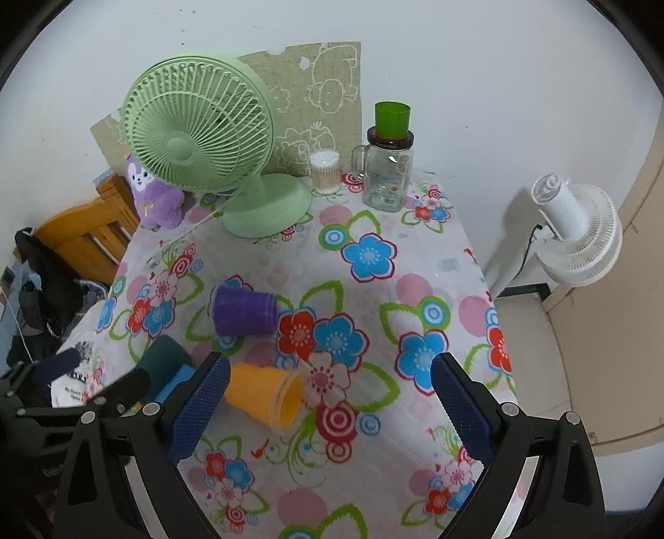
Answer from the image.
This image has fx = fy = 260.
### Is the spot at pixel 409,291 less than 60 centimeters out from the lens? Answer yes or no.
yes

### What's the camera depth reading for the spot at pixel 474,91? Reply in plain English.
Maybe 33.7 centimeters.

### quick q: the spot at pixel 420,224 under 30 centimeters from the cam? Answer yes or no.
no

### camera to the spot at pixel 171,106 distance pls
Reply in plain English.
About 18.2 centimeters from the camera.

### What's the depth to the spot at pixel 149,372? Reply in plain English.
Roughly 25.3 centimeters.

